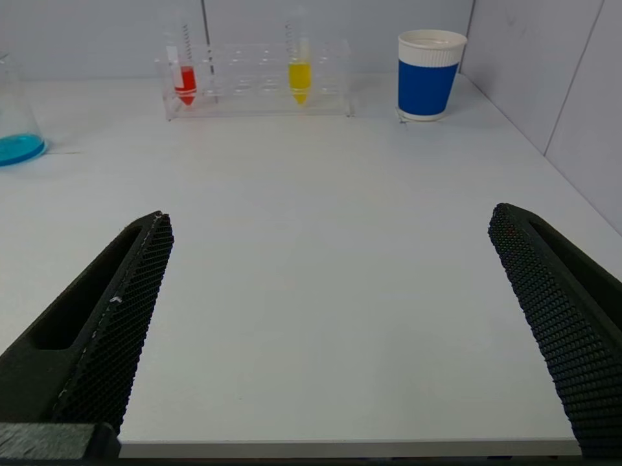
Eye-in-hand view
camera-to-pixel (390, 210) distance	15 inches
pixel (333, 21) distance from viewpoint	25 inches
pixel (621, 426) range from camera	3 inches
measured distance pixel (621, 426) to pixel (346, 50)	23 inches
nearer to lens (pixel (156, 441) / pixel (479, 300))	pixel (156, 441)
spatial distance pixel (179, 320) to pixel (333, 21)	21 inches
